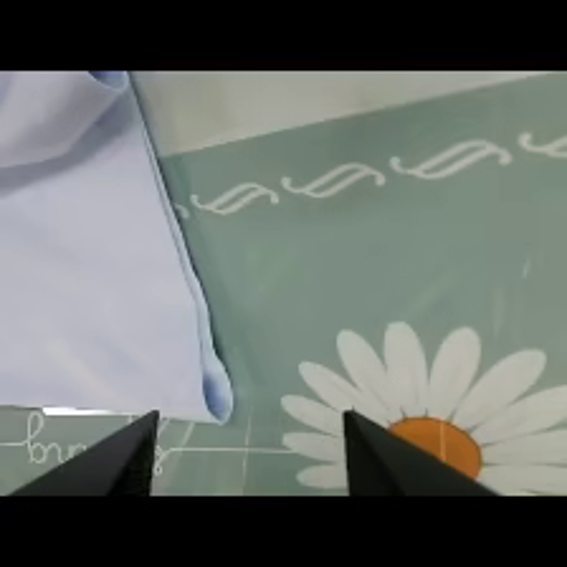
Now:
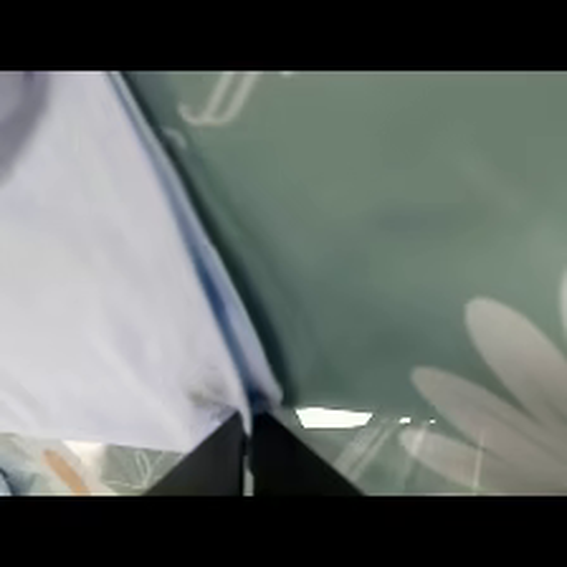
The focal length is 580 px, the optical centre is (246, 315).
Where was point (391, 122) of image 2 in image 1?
[340, 234]
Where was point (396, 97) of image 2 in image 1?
[346, 224]
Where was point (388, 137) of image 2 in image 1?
[337, 240]
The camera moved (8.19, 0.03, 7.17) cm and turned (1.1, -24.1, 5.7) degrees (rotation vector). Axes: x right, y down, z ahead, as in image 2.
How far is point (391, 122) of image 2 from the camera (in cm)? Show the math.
Same point in image 1: (340, 234)
Lens distortion: small
Without the rotation = (340, 234) rotated by (-1.1, 24.1, -5.7) degrees = (615, 208)
Shift in x = 615 − 391 = 224 px
Pixels from centre = 615 − 246 = 369 px
Depth = (focal length × move right − pixels from centre × move ahead) / shift = (580 × 8.19 − 369 × 7.17) / 224 = (4750.2 − 2645.73) / 224 = 2104.47 / 224 = 9.4 cm
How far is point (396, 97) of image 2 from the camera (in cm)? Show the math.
Same point in image 1: (346, 224)
Lens distortion: small
Without the rotation = (346, 224) rotated by (-1.1, 24.1, -5.7) degrees = (622, 195)
Shift in x = 622 − 396 = 226 px
Pixels from centre = 622 − 246 = 376 px
Depth = (focal length × move right − pixels from centre × move ahead) / shift = (580 × 8.19 − 376 × 7.17) / 226 = (4750.2 − 2695.92) / 226 = 2054.28 / 226 = 9.1 cm
